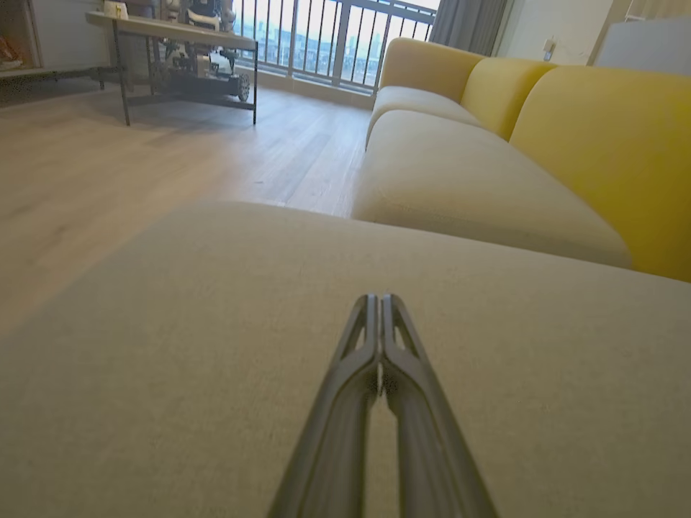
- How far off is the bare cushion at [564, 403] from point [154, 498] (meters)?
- 0.254 meters.
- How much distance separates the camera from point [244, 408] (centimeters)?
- 21.5 centimeters.
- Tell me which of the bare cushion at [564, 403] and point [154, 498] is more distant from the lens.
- The bare cushion at [564, 403].
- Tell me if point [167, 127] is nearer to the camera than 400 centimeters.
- Yes.
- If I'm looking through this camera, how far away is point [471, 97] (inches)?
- 85.3 inches.
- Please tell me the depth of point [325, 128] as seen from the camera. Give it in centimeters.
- 241.7 centimeters.
